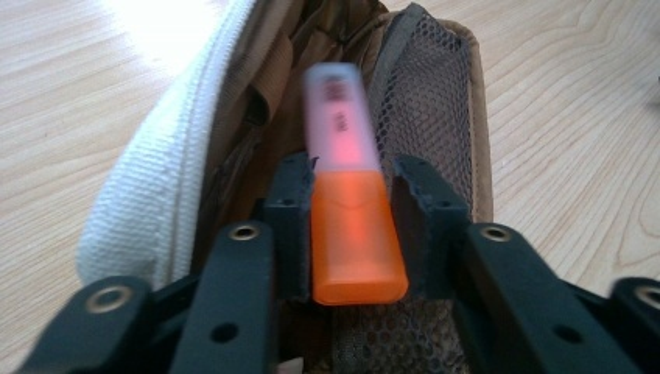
Guess how far the open pouch at (436,94) is from the lens. (Unit: mm)
=> Approximately 164 mm.
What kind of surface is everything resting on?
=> It is a light surface with a wood-grain pattern.
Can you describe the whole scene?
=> Two black gripper jaws hold an object that is orange at one end and pink at the other. Below it is an open pouch with a brown lining, a dark mesh pocket and a light-coloured side. The pouch lies on a pale wood-grain surface.
Estimate the distance that separates the open pouch at (436,94) and the orange highlighter at (354,234). (Unit: mm)
=> Approximately 105 mm.
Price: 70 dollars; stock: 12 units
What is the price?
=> The price is 70 dollars.
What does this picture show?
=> A black gripper holds an orange and pink object, which looks like a highlighter, over an open pouch.
